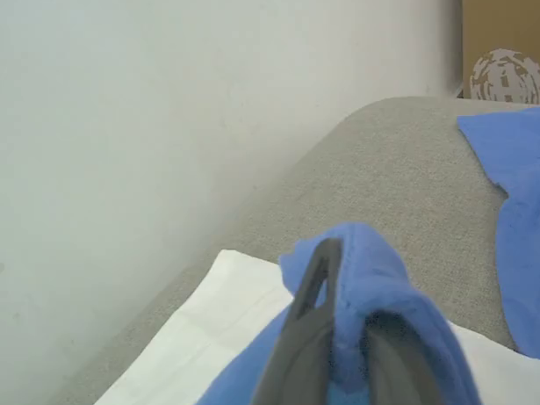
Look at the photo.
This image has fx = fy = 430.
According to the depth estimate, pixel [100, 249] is 47.6 cm from the camera.
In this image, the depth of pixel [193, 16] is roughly 48.0 cm.
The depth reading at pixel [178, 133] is 50.4 cm.
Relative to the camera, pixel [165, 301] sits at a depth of 37.4 cm.
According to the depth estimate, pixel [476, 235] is 29.4 cm from the camera.
